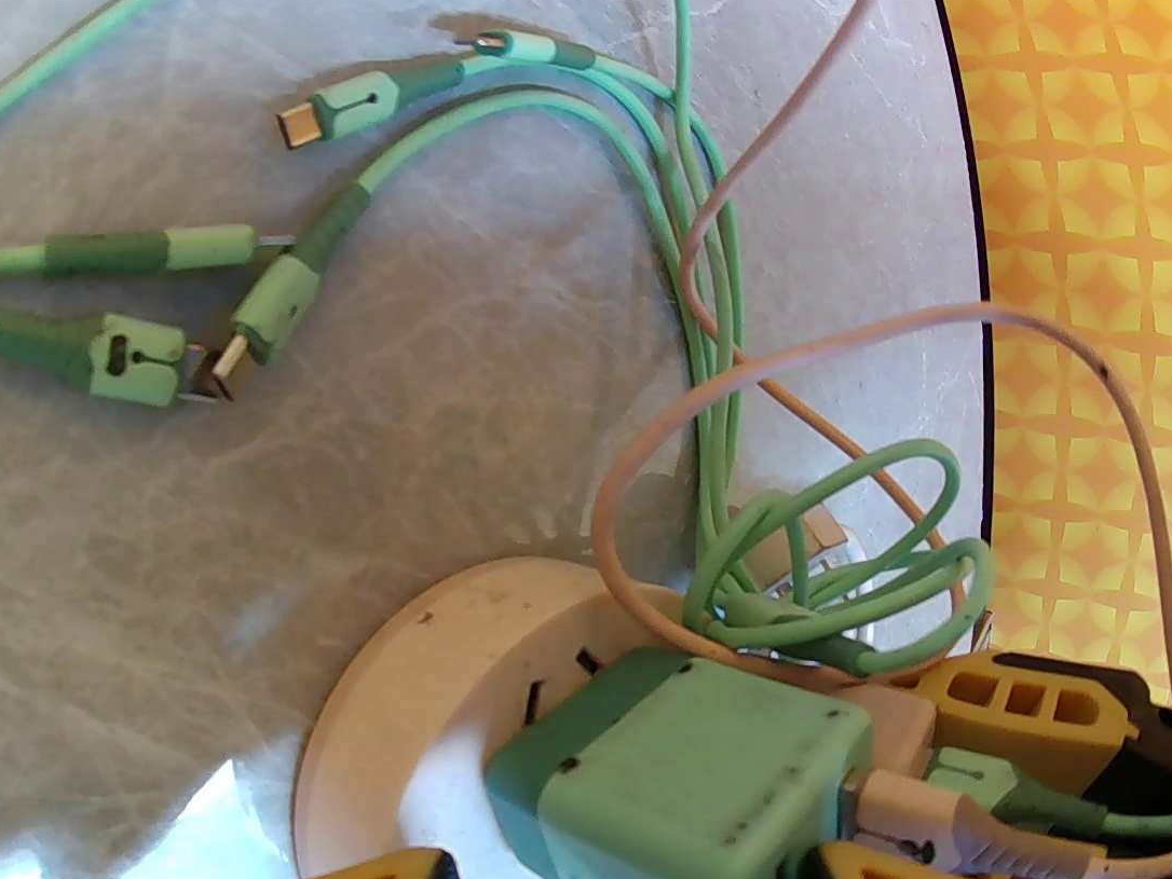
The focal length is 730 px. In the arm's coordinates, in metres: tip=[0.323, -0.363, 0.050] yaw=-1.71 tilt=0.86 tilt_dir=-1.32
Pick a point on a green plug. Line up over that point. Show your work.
Green plug: pixel (684, 794)
Spot straight below the gripper: (563, 842)
Gap right in the picture: about 0.009 m
Gap up in the picture: about 0.009 m
Picture right, in the arm's axes = (cos(yaw), sin(yaw)) = (cos(-1.71), sin(-1.71)) = (-0.139, -0.990)
Picture up, in the arm's axes = (-sin(yaw), cos(yaw)) = (0.990, -0.139)
Move = gap right * picture right + gap up * picture up = 0.009 * (-0.139, -0.990) + 0.009 * (0.990, -0.139) = (0.008, -0.010) m
Goal = tip + move = (0.323, -0.363) + (0.008, -0.010) = (0.331, -0.373) m
Length of the move = sqrt(0.008^2 + (-0.010)^2) = 0.013 m
Lined up already (within 0.02 m)? 0.013 < 0.02, so yes
